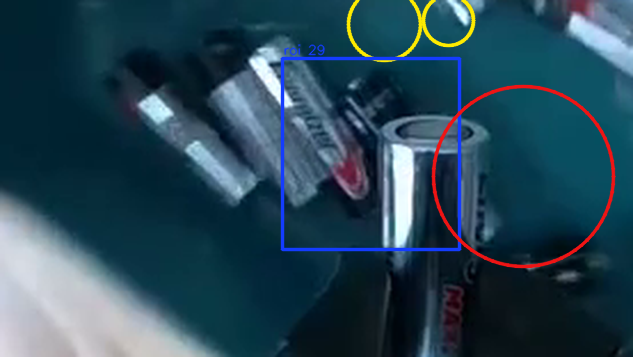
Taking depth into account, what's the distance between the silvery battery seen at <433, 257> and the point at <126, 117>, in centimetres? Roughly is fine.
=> 13 cm
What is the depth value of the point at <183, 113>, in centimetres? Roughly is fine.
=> 19 cm
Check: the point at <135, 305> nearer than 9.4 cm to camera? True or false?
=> false
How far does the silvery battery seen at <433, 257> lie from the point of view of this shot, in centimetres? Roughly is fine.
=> 9 cm
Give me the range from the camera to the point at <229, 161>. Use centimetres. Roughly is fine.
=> 19 cm
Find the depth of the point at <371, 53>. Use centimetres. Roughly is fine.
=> 18 cm
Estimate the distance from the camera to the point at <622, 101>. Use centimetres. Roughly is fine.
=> 17 cm
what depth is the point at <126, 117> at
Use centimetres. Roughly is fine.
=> 20 cm
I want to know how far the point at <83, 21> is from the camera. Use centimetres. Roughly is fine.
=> 19 cm
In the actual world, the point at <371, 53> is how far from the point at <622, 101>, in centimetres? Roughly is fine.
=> 6 cm
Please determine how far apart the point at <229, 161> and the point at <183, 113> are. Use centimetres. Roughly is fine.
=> 2 cm
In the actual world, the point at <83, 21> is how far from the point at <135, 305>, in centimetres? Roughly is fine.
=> 8 cm
